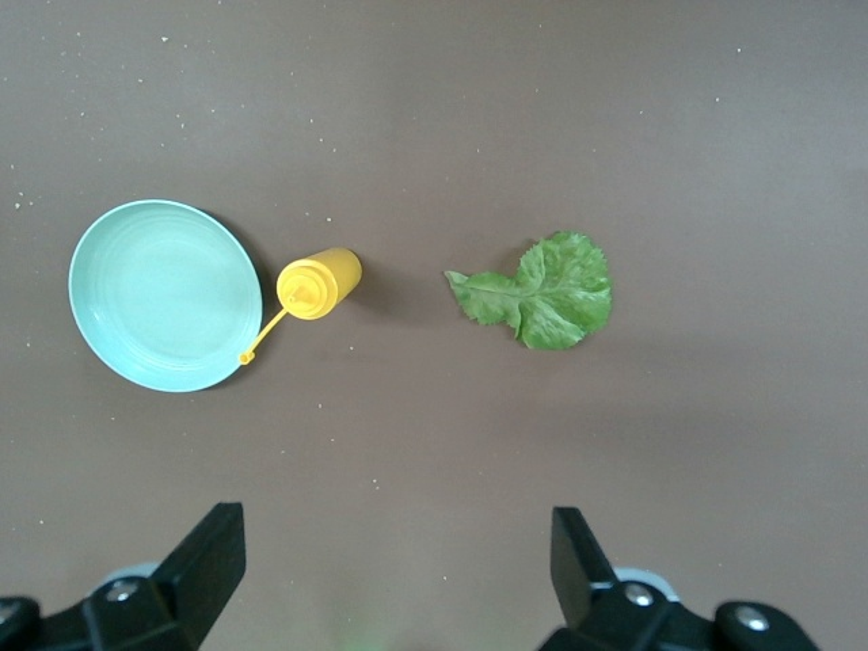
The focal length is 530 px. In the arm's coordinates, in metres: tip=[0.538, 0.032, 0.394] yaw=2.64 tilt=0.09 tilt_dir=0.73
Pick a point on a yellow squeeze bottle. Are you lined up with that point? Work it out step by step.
Yellow squeeze bottle: pixel (318, 281)
Spot straight below the gripper: (434, 309)
Error right in the image ~ -0.084 m
Error up in the image ~ 0.047 m
Image right, in the arm's axes = (cos(yaw), sin(yaw)) = (cos(2.64), sin(2.64)) = (-0.877, 0.481)
Image up, in the arm's axes = (-sin(yaw), cos(yaw)) = (-0.481, -0.877)
Move = error right * image right + error up * image up = -0.084 * (-0.877, 0.481) + 0.047 * (-0.481, -0.877) = (0.051, -0.082) m
Target = tip + move = (0.538, 0.032) + (0.051, -0.082) = (0.589, -0.050) m
Distance to move = sqrt(0.051**2 + (-0.082)**2) = 0.097 m
Lined up (within 0.02 m)? 0.097 >= 0.02, so no
